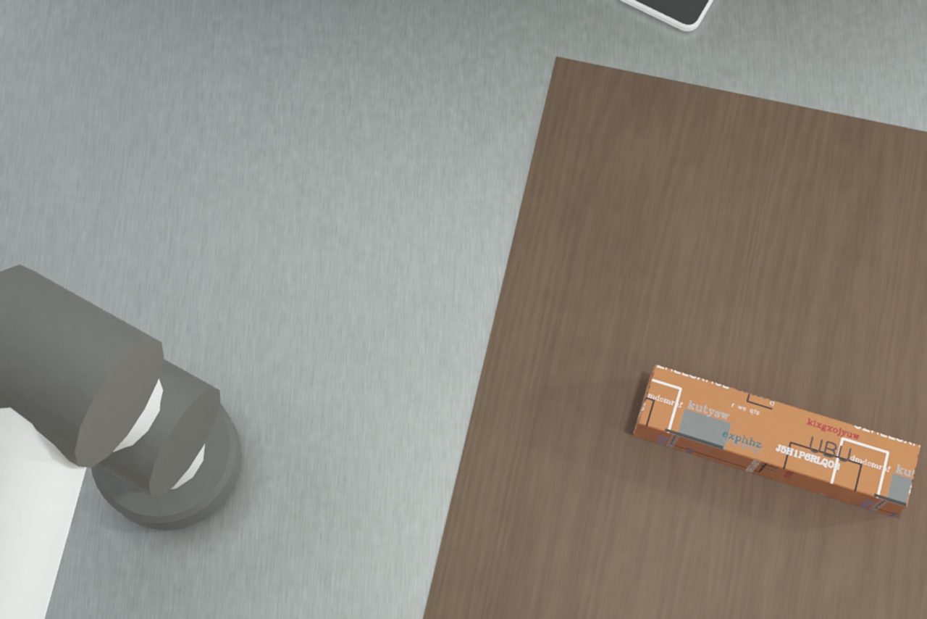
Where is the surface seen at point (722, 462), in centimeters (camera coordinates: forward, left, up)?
(105.3, -19.1, -11.3)

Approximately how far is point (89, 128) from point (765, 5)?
0.565 metres

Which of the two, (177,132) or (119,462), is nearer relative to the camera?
(119,462)

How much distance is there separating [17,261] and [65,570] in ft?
0.812

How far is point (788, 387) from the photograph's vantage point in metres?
1.077

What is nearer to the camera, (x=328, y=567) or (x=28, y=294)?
(x=28, y=294)

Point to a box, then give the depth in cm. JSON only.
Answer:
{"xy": [777, 441], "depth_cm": 102.5}

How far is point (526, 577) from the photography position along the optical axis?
1030 mm

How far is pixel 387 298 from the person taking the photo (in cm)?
110.3

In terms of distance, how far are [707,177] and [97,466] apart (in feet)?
1.697

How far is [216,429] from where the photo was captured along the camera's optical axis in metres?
1.032

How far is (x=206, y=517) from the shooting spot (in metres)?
1.042

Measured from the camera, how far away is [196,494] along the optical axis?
1.017 m

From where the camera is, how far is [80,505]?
1050 millimetres

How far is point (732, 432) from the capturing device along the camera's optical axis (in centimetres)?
102.8

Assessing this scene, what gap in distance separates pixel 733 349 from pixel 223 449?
390 mm

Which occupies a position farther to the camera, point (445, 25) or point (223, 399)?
point (445, 25)

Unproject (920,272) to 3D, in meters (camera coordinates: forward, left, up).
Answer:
(1.108, -0.354, 0.028)
